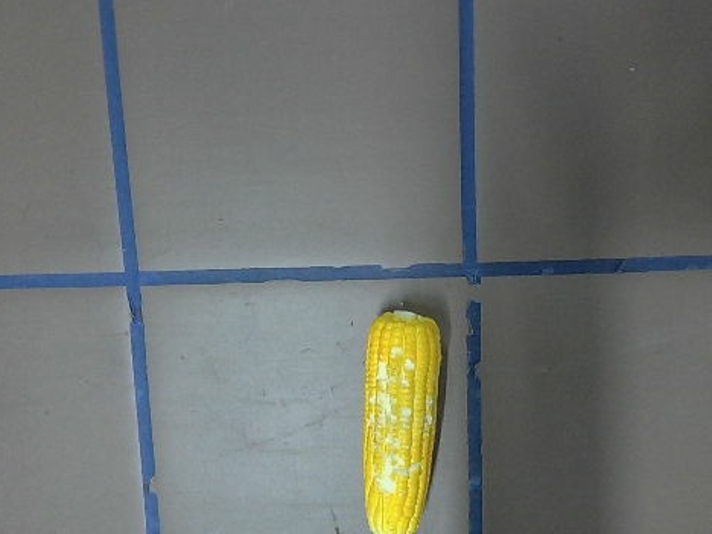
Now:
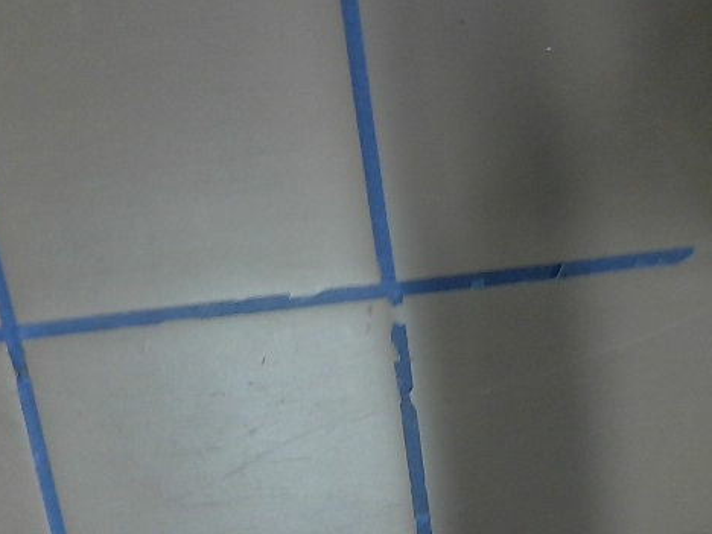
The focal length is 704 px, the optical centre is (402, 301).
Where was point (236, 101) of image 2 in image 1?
[355, 94]
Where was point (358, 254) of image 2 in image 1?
[445, 237]
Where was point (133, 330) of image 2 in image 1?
[239, 286]
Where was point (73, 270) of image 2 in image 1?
[194, 227]
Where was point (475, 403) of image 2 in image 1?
[534, 380]
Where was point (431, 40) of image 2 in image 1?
[529, 57]
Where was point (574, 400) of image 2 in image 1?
[622, 385]
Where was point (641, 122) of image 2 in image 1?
[703, 145]
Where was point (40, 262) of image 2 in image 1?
[165, 218]
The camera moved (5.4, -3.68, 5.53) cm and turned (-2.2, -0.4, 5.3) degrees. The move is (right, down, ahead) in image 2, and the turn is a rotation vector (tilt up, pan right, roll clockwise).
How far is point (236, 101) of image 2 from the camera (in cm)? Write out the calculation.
Match in image 1: (355, 94)
Lens distortion: small
Corrected for the turn = (355, 94) rotated by (2.2, 0.4, -5.3) degrees = (339, 70)
Shift in x = 339 - 236 = 103 px
Pixels from centre = 339 - 402 = -63 px
Depth = (focal length * move right - pixels from centre * move ahead) / shift = (704 * 5.4 - (-63) * 5.53) / 103 = (3801.6 - (-348.39)) / 103 = 4149.99 / 103 = 40.3 cm
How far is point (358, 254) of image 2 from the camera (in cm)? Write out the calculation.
Match in image 1: (445, 237)
Lens distortion: small
Corrected for the turn = (445, 237) rotated by (2.2, 0.4, -5.3) degrees = (443, 206)
Shift in x = 443 - 358 = 85 px
Pixels from centre = 443 - 402 = 41 px
Depth = (focal length * move right - pixels from centre * move ahead) / shift = (704 * 5.4 - 41 * 5.53) / 85 = (3801.6 - 226.73) / 85 = 3574.87 / 85 = 42.1 cm
